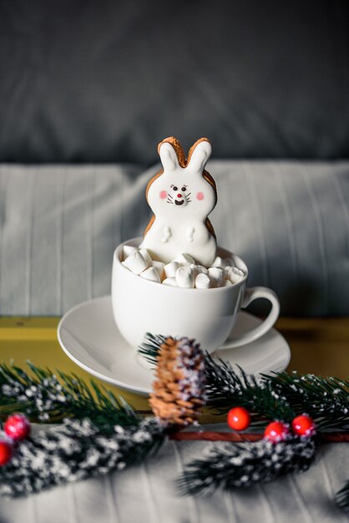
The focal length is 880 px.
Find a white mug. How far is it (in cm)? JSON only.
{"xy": [185, 307], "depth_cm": 57.1}
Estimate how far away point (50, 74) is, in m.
0.76
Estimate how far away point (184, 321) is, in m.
0.58
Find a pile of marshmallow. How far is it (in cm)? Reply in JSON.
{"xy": [181, 270], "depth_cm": 57.4}
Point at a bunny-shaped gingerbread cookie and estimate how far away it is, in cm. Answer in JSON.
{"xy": [182, 204], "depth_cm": 59.8}
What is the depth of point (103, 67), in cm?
76.0
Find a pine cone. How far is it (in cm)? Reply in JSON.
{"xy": [179, 383], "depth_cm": 49.8}
